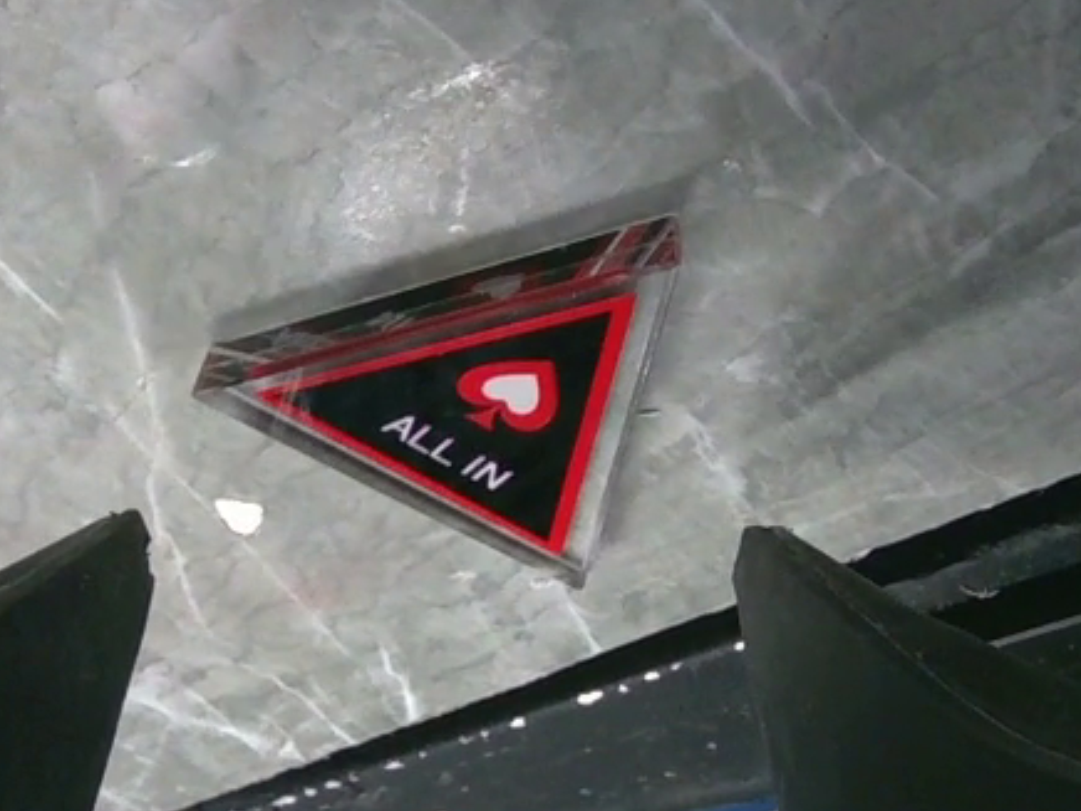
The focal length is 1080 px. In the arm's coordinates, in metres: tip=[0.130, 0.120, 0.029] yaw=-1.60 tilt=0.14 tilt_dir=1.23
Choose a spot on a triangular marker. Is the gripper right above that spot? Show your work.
Triangular marker: at (472, 412)
Where the gripper would land: (455, 456)
Offset right in the picture ≈ 0.002 m
Offset up in the picture ≈ 0.009 m
Picture right, in the arm's axes = (cos(yaw), sin(yaw)) = (cos(-1.60), sin(-1.60)) = (-0.029, -1.000)
Picture up, in the arm's axes = (-sin(yaw), cos(yaw)) = (1.000, -0.029)
Move = offset right × picture right + offset up × picture up = 0.002 × (-0.029, -1.000) + 0.009 × (1.000, -0.029) = (0.009, -0.002) m
New position = tip + move = (0.130, 0.120) + (0.009, -0.002) = (0.139, 0.118) m
Distance to move = √(0.009² + (-0.002)²) = 0.009 m
Lined up (within 0.02 m)? 0.009 < 0.02, so yes
